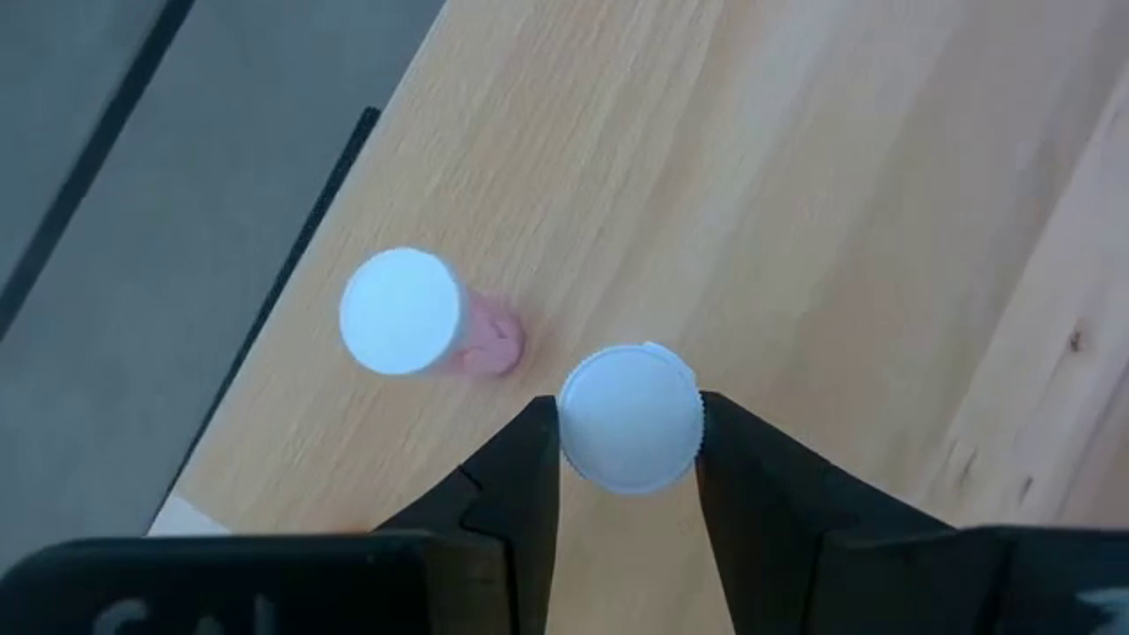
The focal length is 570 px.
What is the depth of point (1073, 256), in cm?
28.2
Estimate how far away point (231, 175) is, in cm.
123.6
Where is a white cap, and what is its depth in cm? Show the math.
Position in the image: (628, 403)
Edge pixels: (623, 347), (639, 492)
Size in the image = sqrt((639 - 623)**2 + (492 - 347)**2) = 146 px
Actual size ~ 2.5 cm
Distance from the camera = focal length * actual size / size in the image = 570 * 2.5 / 146 = 9.8 cm
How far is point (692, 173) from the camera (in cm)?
16.9
